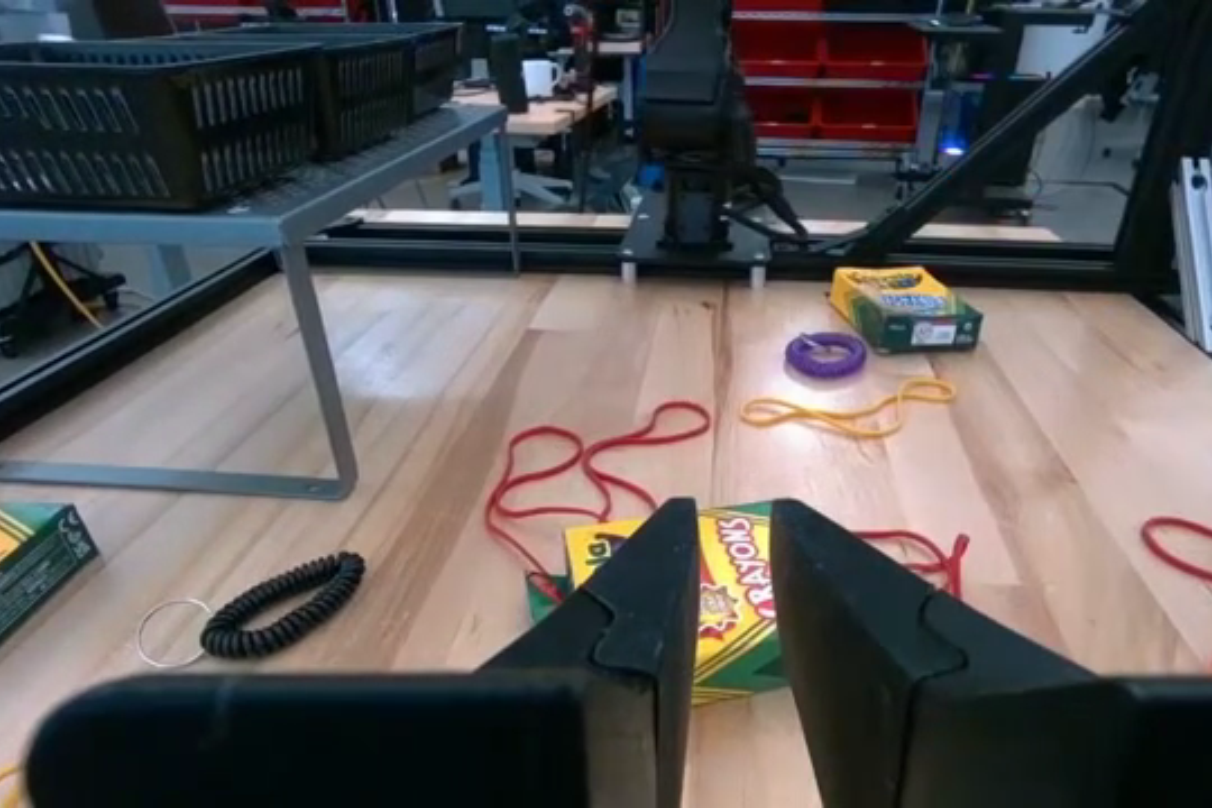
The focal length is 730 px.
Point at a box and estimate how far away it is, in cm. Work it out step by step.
Pixel: (896, 304)
Opposite edges: (838, 309), (977, 309)
Apparent size = 977 - 838 = 139 px
Real size ≈ 9.6 cm
Depth = focal length · real size / apparent size = 730 · 9.6 / 139 = 50.4 cm
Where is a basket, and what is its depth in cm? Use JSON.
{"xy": [93, 124], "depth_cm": 26.0}
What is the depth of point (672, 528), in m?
0.09
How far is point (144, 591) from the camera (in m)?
0.30
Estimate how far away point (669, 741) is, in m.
0.07
